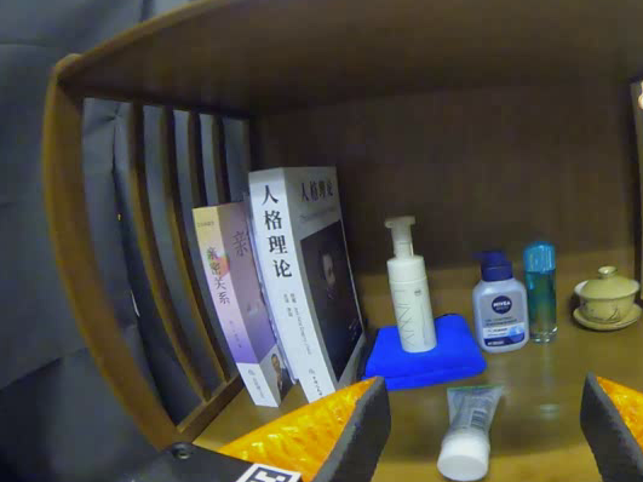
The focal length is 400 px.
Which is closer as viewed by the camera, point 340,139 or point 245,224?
point 245,224

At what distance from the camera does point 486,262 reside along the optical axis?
39.2 centimetres

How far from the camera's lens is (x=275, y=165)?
55.0cm

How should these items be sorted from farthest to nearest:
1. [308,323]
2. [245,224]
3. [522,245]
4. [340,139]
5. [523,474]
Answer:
[340,139] → [522,245] → [245,224] → [308,323] → [523,474]

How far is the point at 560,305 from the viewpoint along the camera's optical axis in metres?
0.462

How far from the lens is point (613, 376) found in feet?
0.949

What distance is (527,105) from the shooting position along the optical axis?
16.99 inches

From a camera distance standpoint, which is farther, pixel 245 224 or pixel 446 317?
pixel 446 317

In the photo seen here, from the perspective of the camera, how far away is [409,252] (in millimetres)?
426

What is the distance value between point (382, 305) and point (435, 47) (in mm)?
378

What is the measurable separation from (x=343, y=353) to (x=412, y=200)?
0.238 m

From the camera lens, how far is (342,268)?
464 mm

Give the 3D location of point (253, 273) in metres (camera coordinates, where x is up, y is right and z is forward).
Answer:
(-0.036, -0.070, 0.396)

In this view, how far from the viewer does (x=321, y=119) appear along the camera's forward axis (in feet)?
1.710

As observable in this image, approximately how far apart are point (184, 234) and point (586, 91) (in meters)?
0.525

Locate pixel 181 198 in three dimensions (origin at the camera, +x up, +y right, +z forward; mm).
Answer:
(47, -153, 398)

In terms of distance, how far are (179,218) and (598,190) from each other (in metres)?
0.509
